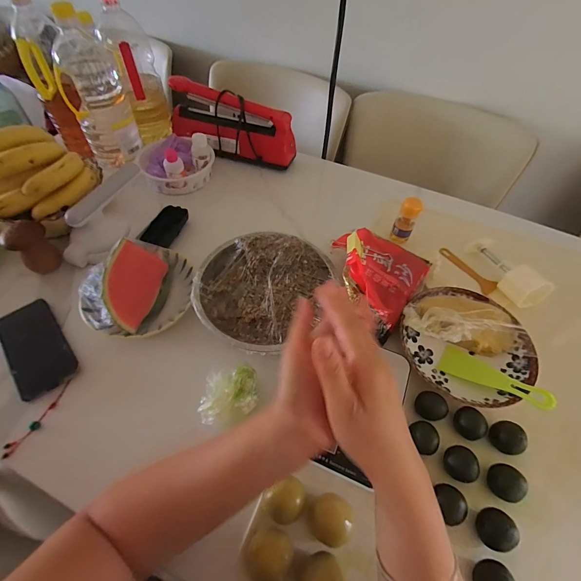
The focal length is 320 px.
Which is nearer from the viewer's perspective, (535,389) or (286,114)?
(535,389)

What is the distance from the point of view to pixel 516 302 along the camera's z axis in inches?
21.11

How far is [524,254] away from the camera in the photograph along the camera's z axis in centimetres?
59.0

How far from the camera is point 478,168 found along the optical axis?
83.0 centimetres

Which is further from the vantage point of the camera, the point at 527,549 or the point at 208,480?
the point at 527,549

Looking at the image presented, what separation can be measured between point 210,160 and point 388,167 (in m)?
0.51

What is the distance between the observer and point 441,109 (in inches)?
31.76

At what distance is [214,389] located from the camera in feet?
1.34

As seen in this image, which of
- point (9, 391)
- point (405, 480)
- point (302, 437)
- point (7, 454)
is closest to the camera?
point (405, 480)

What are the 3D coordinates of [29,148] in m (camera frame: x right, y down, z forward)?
(-0.410, -0.223, 0.510)

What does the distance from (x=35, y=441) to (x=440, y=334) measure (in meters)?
0.57

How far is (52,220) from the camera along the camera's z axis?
0.54 meters

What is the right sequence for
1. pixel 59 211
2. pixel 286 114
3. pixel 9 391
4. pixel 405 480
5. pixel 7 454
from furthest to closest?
pixel 286 114, pixel 59 211, pixel 9 391, pixel 7 454, pixel 405 480

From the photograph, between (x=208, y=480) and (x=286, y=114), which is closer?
(x=208, y=480)

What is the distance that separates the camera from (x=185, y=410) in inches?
20.13

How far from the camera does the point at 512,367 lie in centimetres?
47.5

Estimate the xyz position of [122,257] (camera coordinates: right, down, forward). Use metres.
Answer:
(-0.257, -0.051, 0.495)

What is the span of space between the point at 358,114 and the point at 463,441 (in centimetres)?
77.0

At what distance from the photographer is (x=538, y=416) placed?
44.8cm

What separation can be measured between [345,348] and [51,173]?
552 millimetres

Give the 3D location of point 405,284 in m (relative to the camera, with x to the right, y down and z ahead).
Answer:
(0.179, -0.009, 0.504)

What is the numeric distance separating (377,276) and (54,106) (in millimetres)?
705

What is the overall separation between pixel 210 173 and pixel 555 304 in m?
0.70
